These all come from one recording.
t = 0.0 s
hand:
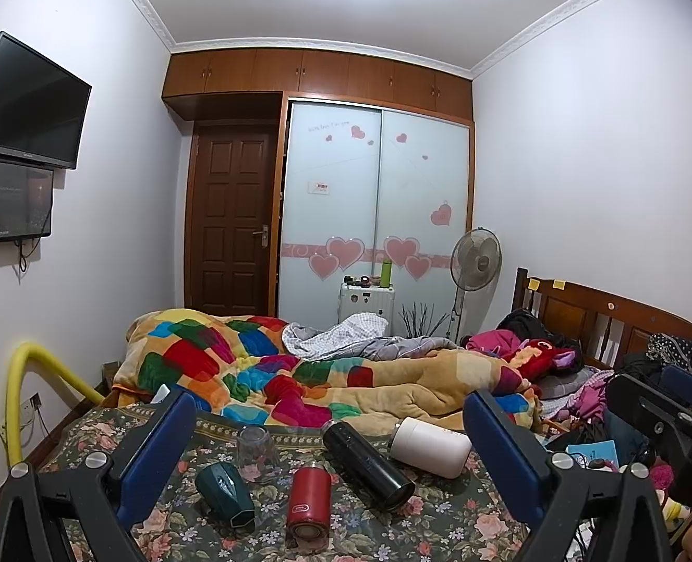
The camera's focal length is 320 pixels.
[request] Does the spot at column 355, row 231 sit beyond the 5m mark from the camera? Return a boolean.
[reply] False
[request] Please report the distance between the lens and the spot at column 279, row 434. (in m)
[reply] 0.7m.
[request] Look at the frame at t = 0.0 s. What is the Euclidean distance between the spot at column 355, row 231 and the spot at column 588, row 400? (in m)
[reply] 1.9m.
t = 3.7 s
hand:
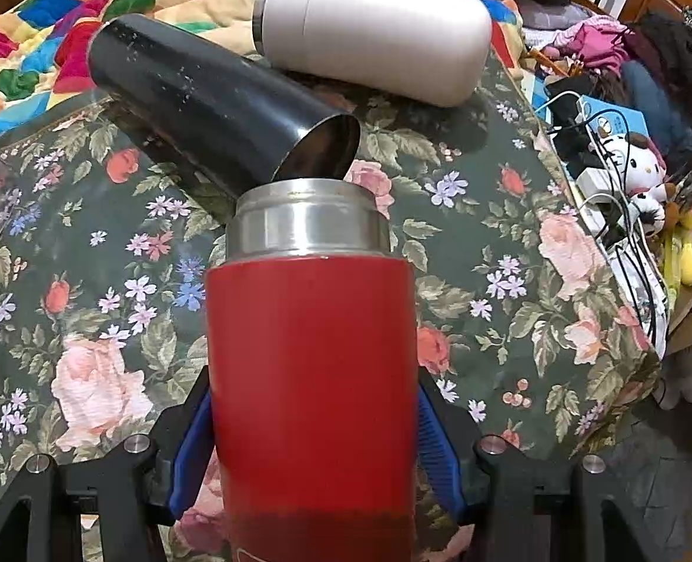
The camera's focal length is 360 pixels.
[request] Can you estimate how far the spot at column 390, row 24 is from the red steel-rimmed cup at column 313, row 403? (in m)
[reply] 0.2m.
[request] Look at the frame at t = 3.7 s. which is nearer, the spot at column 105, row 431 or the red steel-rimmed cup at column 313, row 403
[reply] The red steel-rimmed cup at column 313, row 403.
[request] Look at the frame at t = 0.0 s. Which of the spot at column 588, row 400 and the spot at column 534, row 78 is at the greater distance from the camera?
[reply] The spot at column 534, row 78.
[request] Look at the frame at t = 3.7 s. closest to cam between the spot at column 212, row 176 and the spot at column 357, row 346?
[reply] The spot at column 357, row 346.
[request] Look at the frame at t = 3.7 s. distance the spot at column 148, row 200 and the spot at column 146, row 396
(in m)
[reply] 0.1m.
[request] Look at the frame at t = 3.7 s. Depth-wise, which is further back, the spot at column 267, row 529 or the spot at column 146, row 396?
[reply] The spot at column 146, row 396.
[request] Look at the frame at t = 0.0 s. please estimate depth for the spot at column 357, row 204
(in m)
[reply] 2.3m.
